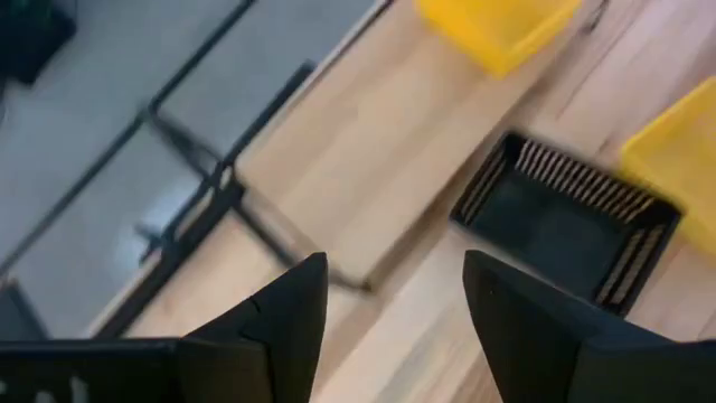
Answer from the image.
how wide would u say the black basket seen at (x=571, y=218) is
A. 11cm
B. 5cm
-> A
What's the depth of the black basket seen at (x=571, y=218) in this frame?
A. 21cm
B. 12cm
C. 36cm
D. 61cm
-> C
